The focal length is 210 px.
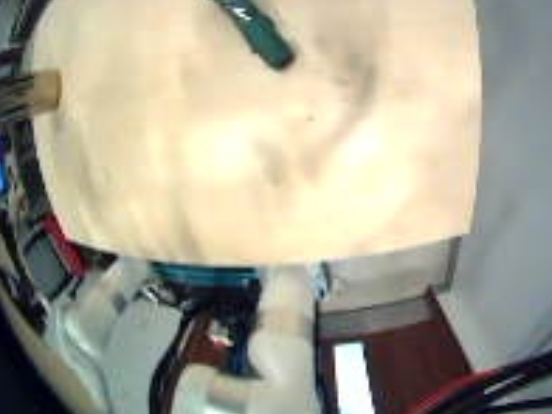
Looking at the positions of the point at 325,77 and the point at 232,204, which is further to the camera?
the point at 232,204

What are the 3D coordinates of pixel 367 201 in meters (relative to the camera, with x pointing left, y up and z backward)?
(-0.132, 0.004, -0.294)

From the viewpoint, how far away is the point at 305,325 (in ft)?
1.049

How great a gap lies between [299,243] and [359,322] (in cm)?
150.7

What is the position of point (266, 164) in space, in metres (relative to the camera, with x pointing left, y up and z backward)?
(0.015, 0.058, -0.300)

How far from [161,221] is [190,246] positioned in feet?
0.229

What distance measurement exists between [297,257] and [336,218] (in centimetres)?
10.5

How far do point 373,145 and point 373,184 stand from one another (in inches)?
2.33

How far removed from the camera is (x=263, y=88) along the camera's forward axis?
249mm

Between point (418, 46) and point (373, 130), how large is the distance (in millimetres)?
132

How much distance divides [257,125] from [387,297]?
65.89 inches

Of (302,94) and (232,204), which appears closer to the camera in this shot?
(302,94)

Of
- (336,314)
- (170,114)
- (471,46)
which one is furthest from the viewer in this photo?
(336,314)

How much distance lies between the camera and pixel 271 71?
23.6cm

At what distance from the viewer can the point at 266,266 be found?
1.489ft

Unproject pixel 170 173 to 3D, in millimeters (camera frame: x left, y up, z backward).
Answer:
(176, 46, -349)

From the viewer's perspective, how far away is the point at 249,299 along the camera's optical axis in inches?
21.81

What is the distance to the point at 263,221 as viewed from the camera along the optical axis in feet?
1.145

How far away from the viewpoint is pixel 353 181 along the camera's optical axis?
11.14 inches

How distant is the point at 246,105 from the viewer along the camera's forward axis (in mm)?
265

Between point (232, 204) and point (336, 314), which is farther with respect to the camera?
point (336, 314)

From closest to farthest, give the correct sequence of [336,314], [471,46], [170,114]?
[471,46]
[170,114]
[336,314]

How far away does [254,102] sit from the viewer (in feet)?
0.855
